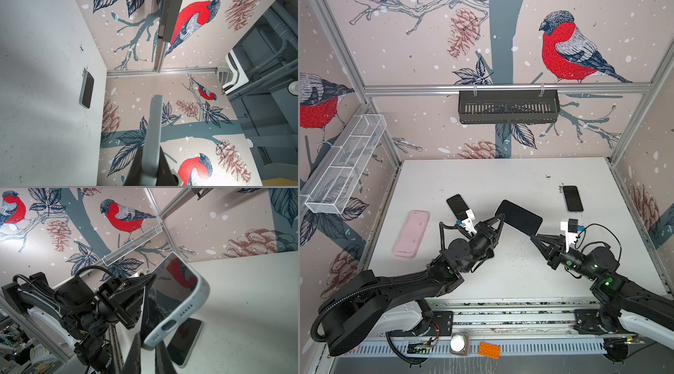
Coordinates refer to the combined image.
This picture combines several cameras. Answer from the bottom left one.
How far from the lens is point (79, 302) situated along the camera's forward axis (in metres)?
0.226

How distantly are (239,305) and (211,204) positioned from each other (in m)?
0.485

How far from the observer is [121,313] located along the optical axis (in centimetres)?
19.7

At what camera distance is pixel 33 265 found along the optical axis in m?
0.566

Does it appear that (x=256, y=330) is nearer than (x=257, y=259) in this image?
Yes

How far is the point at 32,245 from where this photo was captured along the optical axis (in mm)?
561

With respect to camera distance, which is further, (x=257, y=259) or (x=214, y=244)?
(x=214, y=244)

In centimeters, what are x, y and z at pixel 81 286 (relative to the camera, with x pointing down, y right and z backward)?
(1.4, -15.0, -23.6)

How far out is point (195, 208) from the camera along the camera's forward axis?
0.605 metres

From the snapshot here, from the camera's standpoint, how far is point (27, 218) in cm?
54.8

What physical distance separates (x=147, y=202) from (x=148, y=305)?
879mm

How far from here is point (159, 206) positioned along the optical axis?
79.0 centimetres

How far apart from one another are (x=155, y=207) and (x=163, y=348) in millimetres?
911

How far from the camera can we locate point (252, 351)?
231 mm

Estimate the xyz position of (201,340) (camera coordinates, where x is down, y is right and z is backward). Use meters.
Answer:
(0.168, 0.158, -0.309)

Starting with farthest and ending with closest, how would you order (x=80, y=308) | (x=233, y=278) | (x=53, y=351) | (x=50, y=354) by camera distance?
(x=50, y=354) > (x=53, y=351) > (x=233, y=278) > (x=80, y=308)

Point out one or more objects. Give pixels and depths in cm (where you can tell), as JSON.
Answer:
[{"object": "pale blue-grey phone case", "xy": [185, 312], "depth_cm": 7.1}, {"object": "dark-screened phone", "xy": [180, 285]}]

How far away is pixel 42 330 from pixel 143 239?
0.785 meters
